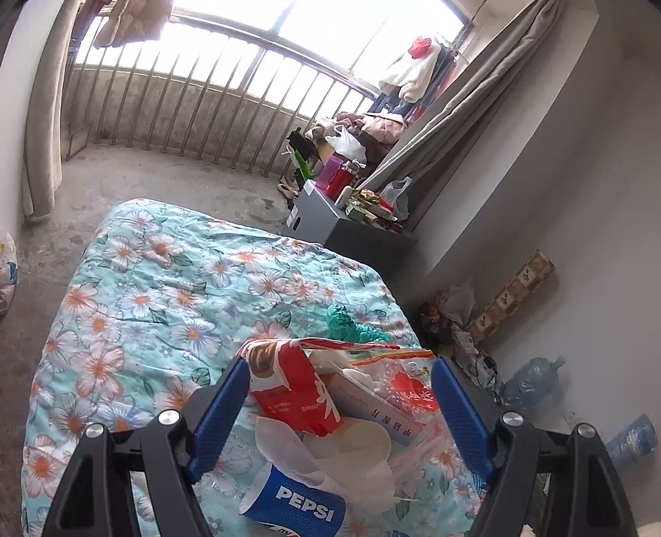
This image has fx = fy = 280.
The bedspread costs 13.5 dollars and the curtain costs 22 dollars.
distance from camera to the blue Pepsi cup at (x=297, y=510)? Use inches. Answer in a sentence.
From where the picture was taken, the blue Pepsi cup at (x=297, y=510) is about 6.5 inches away.
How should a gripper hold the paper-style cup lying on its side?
Gently, without crushing it
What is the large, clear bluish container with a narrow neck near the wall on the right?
It is a large plastic water bottle.
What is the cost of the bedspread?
The bedspread costs 13.5 dollars.
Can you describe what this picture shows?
A two-fingered gripper is held over a flower-patterned bed with a pile of packaging and a cup on it, in a room that opens onto a railed balcony.
